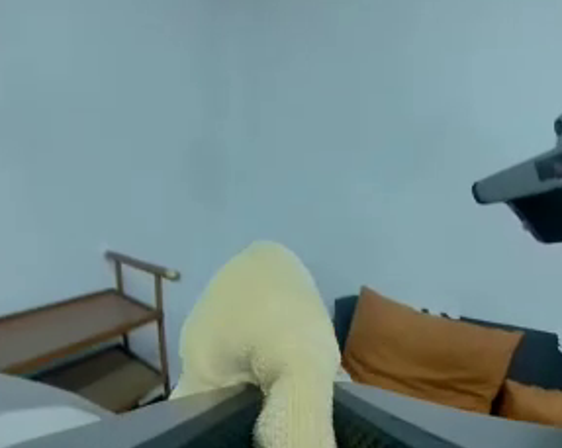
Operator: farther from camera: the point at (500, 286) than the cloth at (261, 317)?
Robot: yes
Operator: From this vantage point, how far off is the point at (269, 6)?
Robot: 119.5 cm
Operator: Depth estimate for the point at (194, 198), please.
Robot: 132.5 cm
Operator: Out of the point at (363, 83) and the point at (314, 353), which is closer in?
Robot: the point at (314, 353)
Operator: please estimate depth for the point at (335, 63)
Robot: 107.9 cm
